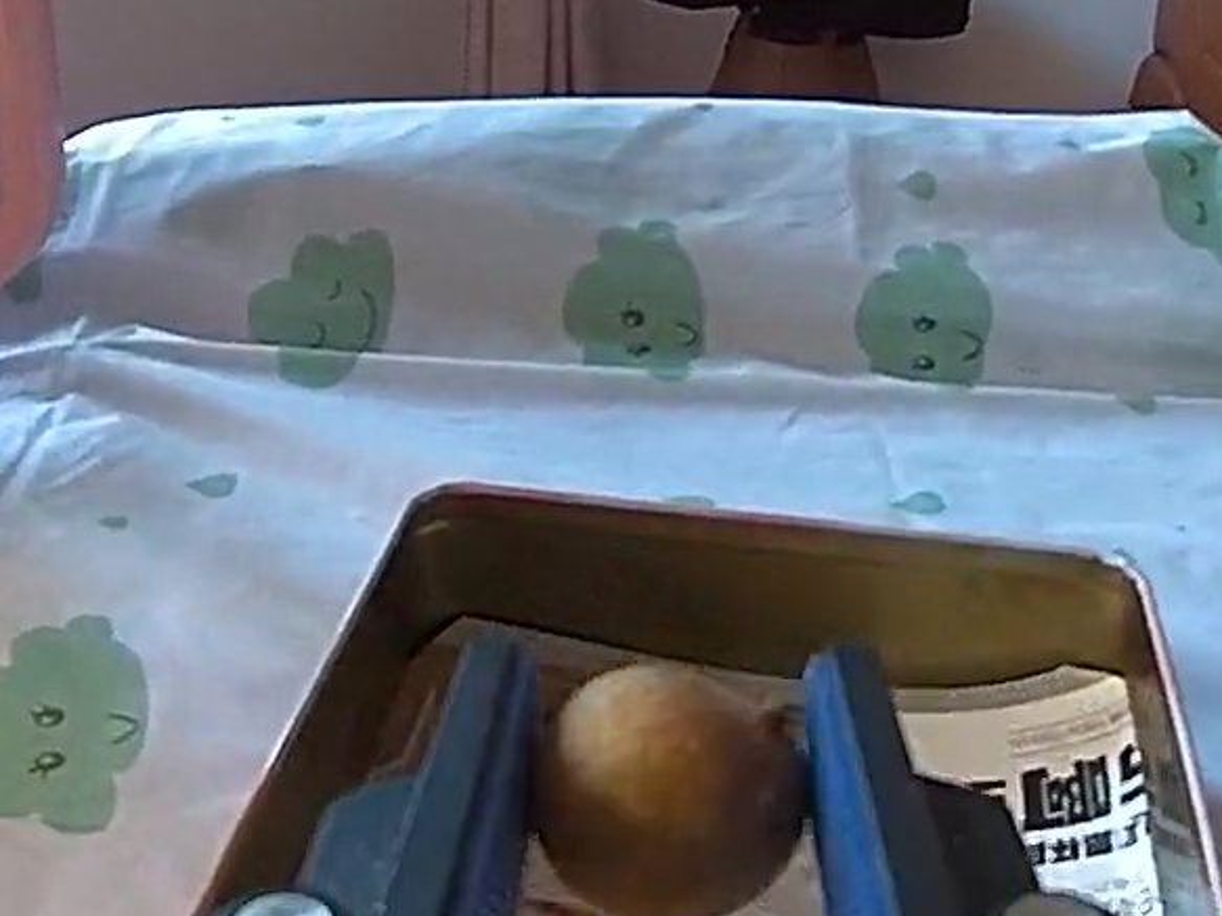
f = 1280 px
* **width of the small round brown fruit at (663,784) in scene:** 2.4 cm
